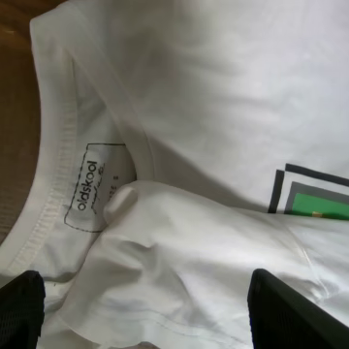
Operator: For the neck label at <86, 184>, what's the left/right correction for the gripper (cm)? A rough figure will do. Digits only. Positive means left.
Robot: +3
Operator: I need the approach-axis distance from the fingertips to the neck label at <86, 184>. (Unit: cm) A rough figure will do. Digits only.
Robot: 11
